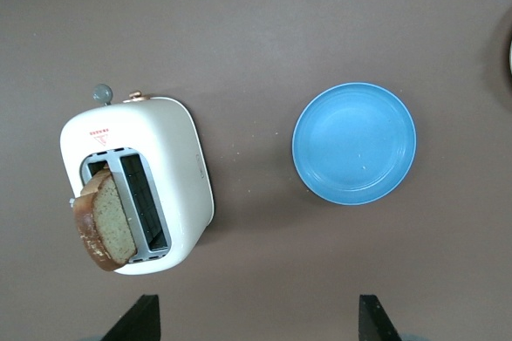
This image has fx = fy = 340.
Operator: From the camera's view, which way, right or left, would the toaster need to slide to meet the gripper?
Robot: right
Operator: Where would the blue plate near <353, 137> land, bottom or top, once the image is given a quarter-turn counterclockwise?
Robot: top
